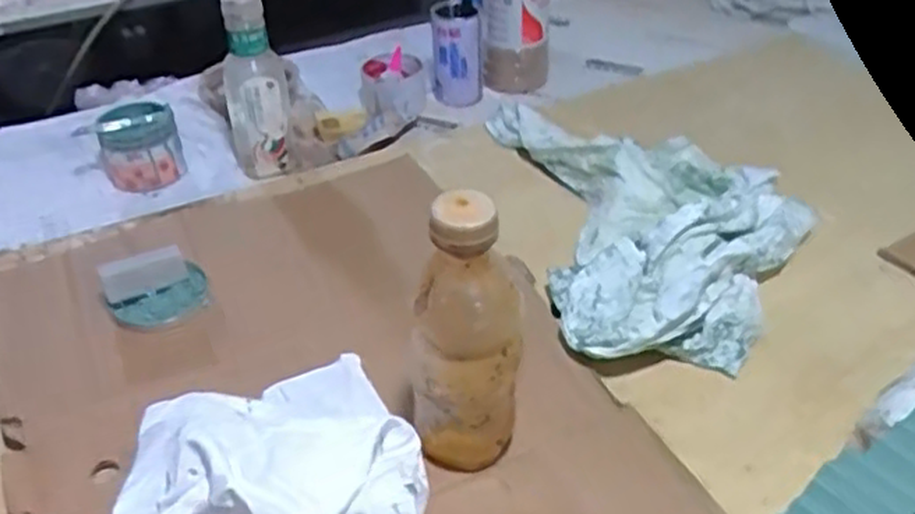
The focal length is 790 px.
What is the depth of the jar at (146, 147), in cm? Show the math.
Edge pixels: (127, 103), (150, 191)
Physical span ≈ 10.4 cm
Apparent span = √((150 − 127)² + (191 − 103)²) = 91 px
Depth = focal length × physical span ÷ apparent span = 790 × 10.4 ÷ 91 = 90.3 cm
